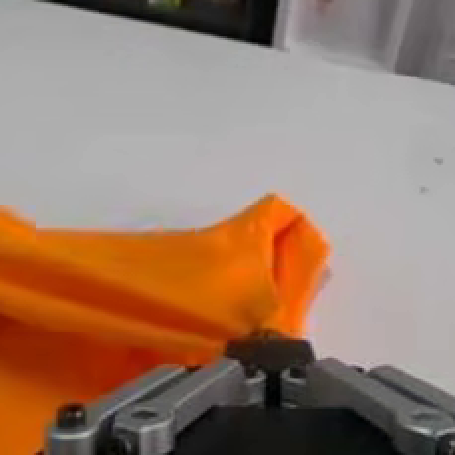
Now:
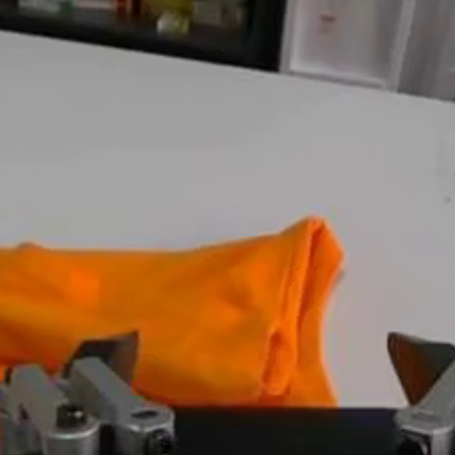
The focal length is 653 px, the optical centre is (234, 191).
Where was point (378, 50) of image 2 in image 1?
[376, 33]
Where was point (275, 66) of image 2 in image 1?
[268, 42]
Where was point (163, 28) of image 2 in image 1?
[155, 0]
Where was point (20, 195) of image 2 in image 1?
out of view
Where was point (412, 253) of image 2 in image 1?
[381, 246]
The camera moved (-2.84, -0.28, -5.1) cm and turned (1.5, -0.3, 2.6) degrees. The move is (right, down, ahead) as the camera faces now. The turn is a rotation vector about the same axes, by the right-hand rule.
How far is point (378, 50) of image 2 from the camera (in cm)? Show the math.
Same point in image 1: (376, 33)
Lens distortion: small
Without the rotation = (376, 33) rotated by (-1.5, 0.3, -2.6) degrees = (372, 45)
Shift in x = 372 − 378 = -6 px, too small to triangulate
Estimated depth ≈ 160.1 cm
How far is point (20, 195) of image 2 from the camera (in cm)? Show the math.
Same point in image 1: out of view, so can't triangulate
Estimated depth ≈ 45.1 cm
